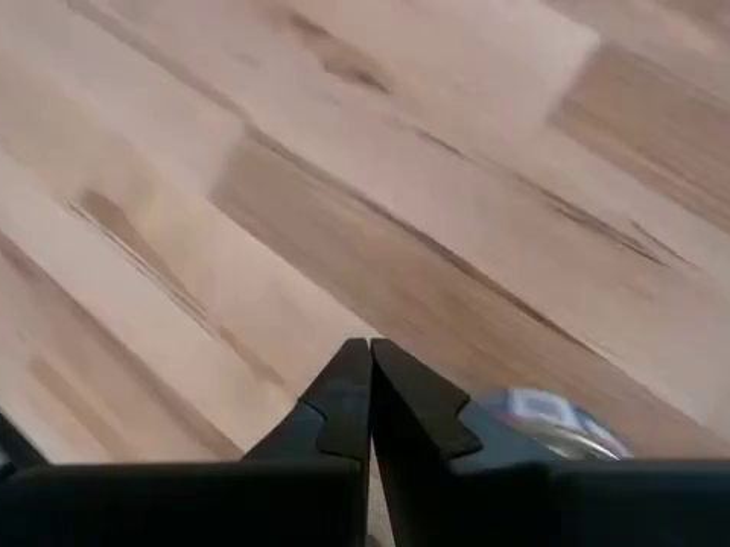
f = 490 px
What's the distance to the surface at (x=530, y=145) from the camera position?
18.0 cm

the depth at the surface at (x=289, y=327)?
21.3 cm

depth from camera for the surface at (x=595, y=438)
15.3 cm

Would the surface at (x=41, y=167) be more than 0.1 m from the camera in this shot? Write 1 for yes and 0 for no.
1

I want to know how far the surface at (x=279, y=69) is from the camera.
20.2 cm

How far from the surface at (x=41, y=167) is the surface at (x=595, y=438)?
27.6 cm

